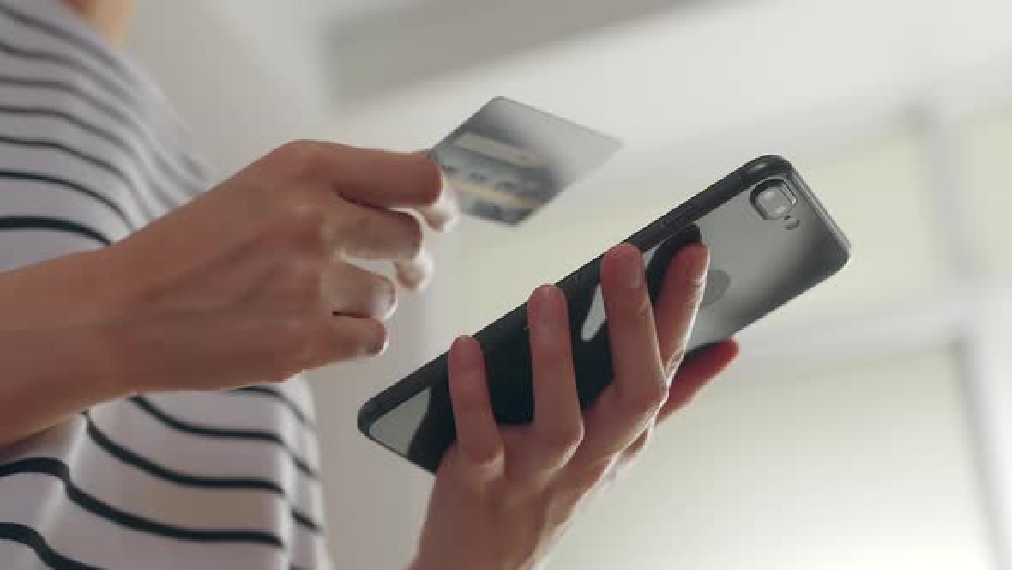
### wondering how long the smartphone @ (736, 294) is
15.1 cm.

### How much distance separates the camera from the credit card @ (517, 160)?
55.9 cm.

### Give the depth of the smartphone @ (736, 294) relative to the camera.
57.3 cm.

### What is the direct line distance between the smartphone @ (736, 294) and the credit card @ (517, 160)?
8.3 cm.

